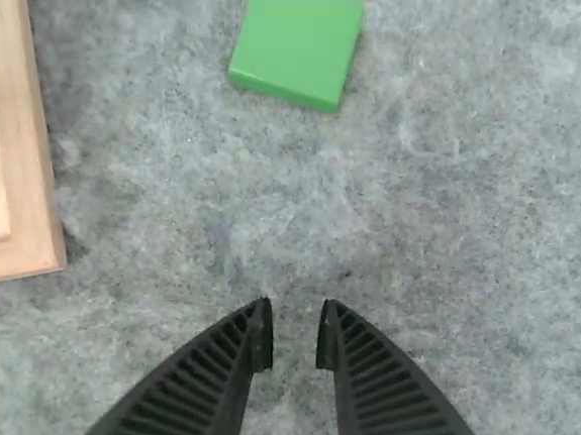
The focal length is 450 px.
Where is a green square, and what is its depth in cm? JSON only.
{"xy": [297, 44], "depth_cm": 14.3}
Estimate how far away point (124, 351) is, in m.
0.136
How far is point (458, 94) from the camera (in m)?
0.161
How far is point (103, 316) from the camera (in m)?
0.136
